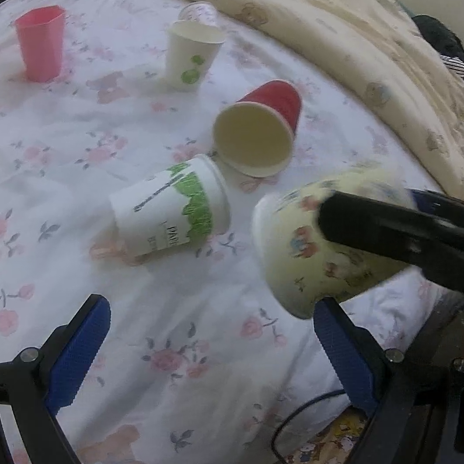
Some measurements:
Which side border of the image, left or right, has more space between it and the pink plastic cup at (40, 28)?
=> right
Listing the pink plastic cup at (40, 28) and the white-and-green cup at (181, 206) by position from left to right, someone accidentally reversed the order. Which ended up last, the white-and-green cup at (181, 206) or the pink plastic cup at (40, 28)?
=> the pink plastic cup
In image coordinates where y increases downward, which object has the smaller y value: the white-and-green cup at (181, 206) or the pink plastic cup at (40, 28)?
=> the pink plastic cup
